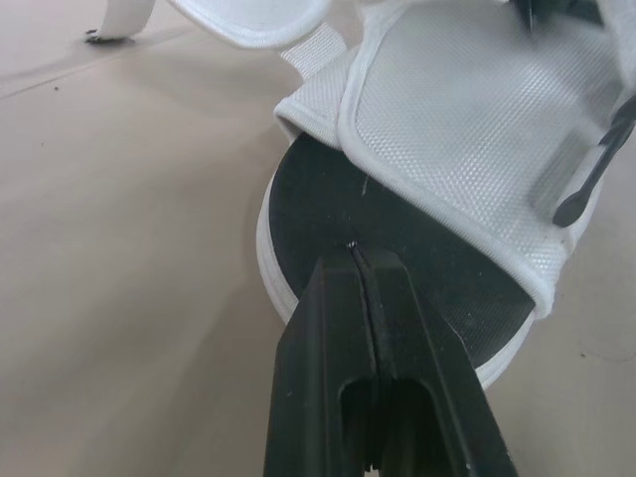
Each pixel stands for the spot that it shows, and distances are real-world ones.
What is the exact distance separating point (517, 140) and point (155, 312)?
114 millimetres

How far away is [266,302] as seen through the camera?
0.365 ft

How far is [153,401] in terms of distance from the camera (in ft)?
0.303

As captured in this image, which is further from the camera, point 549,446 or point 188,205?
point 188,205

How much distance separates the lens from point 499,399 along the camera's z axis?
10.0cm

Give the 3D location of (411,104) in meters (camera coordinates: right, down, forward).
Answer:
(0.028, -0.041, 0.120)

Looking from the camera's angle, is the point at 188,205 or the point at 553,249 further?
the point at 188,205

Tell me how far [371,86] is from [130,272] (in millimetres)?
94

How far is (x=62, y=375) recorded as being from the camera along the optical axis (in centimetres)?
9.5

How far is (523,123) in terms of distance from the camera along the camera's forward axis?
11.5 cm

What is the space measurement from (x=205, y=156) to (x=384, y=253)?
0.351 feet

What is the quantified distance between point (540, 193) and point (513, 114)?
27mm

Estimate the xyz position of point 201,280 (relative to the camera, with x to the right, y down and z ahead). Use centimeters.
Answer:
(-3.6, 1.3, 11.7)

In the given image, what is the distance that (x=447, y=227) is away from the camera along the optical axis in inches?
4.11

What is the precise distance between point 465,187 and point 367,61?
0.056 m

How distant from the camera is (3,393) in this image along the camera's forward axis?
90 mm

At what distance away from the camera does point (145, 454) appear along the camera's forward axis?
8.5cm

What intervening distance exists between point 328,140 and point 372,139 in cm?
1.4

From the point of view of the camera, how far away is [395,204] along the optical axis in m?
0.110

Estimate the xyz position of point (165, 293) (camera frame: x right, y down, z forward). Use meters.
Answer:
(-0.045, 0.017, 0.113)

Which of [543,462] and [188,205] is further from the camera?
[188,205]
